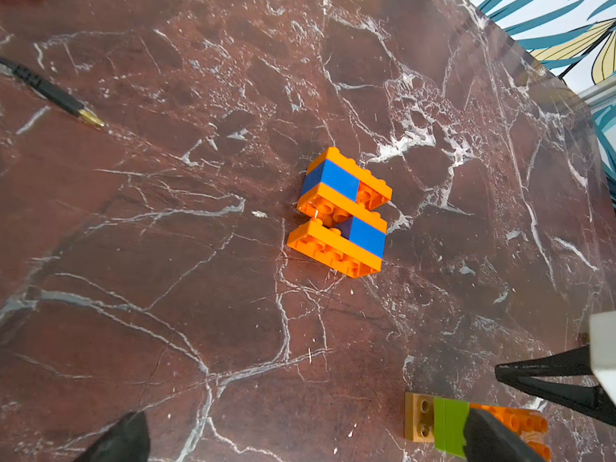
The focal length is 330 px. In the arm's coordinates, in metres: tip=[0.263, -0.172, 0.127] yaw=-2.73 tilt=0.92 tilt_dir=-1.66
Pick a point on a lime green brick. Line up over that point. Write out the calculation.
Lime green brick: pixel (450, 412)
Where the gripper would land: (197, 387)
Error right in the picture ~ 0.162 m
Error up in the picture ~ -0.019 m
Picture right, in the arm's axes = (cos(yaw), sin(yaw)) = (cos(-2.73), sin(-2.73)) = (-0.916, -0.400)
Picture up, in the arm's axes = (-sin(yaw), cos(yaw)) = (0.400, -0.916)
Move = error right * picture right + error up * picture up = 0.162 * (-0.916, -0.400) + (-0.019) * (0.400, -0.916) = (-0.156, -0.047) m
Target = tip + move = (0.263, -0.172) + (-0.156, -0.047) = (0.107, -0.219) m
Distance to move = sqrt((-0.156)**2 + (-0.047)**2) = 0.163 m
Lined up already (within 0.02 m)? 0.163 >= 0.02, so no
